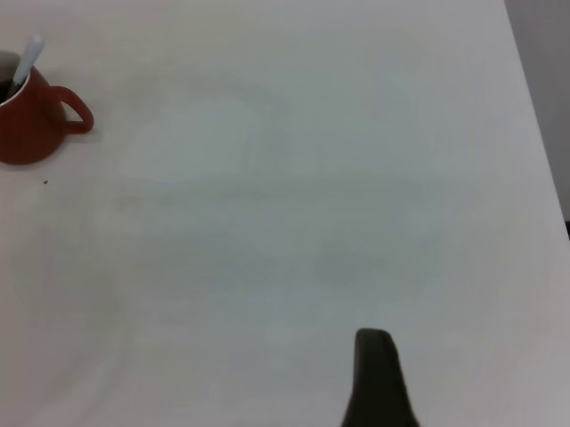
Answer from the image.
1. How far are the cup at column 27, row 124 and the spot at column 494, row 255 from each other?
a: 228 millimeters
b: 109 millimeters
c: 1004 millimeters
d: 479 millimeters
d
2. Less than 900 millimeters between the lens and the cup at column 27, row 124?
a: Yes
b: No
a
3. Quick one: the spot at column 494, row 255 nearer the lens than the spot at column 532, row 65?
a: Yes
b: No
a
4. Guess how far the spot at column 489, row 413 is from the lens.
a: 459 millimeters
b: 247 millimeters
a
5. What is the depth value of the spot at column 527, row 52?
a: 824 millimeters
b: 580 millimeters
a
6. What is the distance between the camera and the spot at column 14, row 159?
a: 278 millimeters
b: 575 millimeters
b
7. how far is the spot at column 150, row 343 from the spot at column 527, row 52 in real life
a: 695 millimeters
b: 319 millimeters
c: 147 millimeters
a
8. Give the depth of the spot at column 150, row 343 relative to the camera.
a: 2258 millimeters
b: 226 millimeters
c: 1049 millimeters
d: 487 millimeters
d
